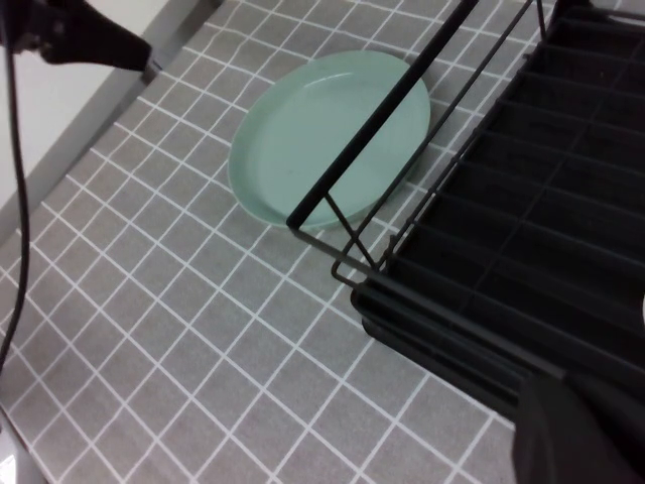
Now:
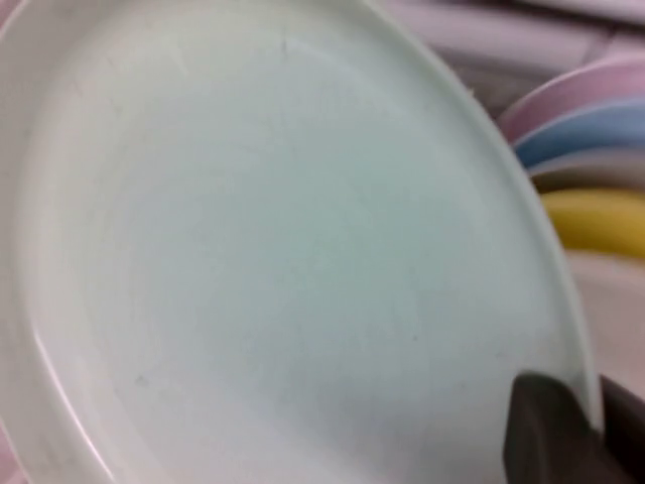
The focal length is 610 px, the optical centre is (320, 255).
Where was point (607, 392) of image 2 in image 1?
on the gripper
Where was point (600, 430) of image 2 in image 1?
on the gripper
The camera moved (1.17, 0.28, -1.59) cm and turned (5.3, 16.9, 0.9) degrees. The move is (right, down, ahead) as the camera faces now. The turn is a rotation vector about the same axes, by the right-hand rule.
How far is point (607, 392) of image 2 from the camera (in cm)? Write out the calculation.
Same point in image 1: it moves with the camera, so can't triangulate
Depth: about 10.6 cm
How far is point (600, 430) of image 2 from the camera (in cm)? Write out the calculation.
Same point in image 1: it moves with the camera, so can't triangulate
Depth: about 9.9 cm
